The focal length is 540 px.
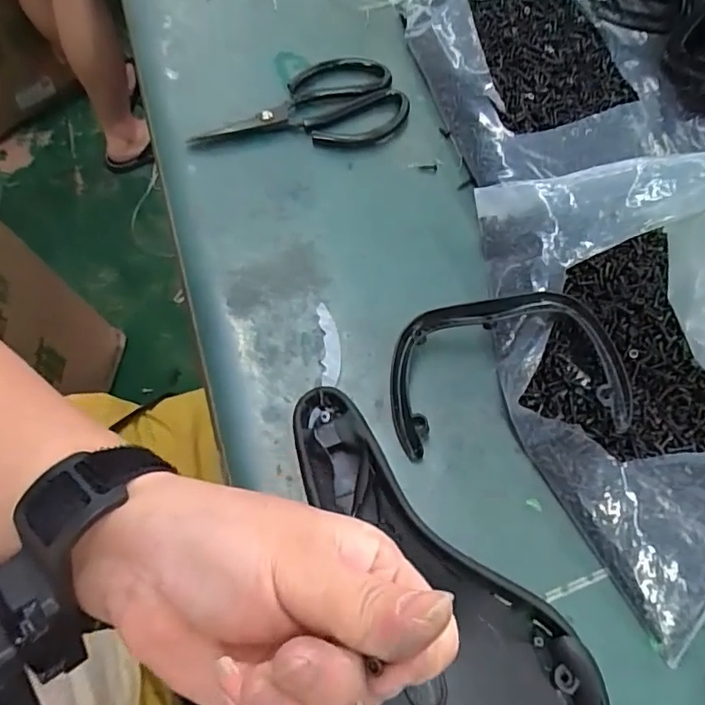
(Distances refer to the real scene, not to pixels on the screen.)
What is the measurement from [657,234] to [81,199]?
1286mm

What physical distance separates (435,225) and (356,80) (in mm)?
160

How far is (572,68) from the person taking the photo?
1.319 feet

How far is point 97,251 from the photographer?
4.057 ft

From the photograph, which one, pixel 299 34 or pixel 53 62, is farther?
pixel 53 62

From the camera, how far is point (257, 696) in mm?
159

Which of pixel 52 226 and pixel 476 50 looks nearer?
pixel 476 50

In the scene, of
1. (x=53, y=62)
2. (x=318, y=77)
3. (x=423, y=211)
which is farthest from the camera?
(x=53, y=62)

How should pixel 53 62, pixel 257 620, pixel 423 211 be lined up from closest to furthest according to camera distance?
pixel 257 620, pixel 423 211, pixel 53 62

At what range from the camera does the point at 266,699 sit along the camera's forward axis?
159 mm

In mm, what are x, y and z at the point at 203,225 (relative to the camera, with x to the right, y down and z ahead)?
(-109, -95, 396)

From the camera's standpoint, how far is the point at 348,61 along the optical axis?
45.4cm

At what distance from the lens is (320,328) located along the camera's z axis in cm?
35.1

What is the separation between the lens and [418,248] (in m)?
0.386

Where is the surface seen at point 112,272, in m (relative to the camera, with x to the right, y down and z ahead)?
(-0.538, -0.184, 1.224)

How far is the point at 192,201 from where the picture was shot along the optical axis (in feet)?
1.336

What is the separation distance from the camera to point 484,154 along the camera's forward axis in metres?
0.390

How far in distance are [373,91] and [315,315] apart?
0.216 metres

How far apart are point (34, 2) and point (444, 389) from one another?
1253mm

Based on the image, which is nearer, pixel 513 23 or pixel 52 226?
pixel 513 23

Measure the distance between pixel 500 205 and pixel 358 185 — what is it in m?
0.110

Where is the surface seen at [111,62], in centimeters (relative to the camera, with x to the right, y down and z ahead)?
(-52.8, -63.8, 115.8)

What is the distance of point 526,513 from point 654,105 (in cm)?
31.1
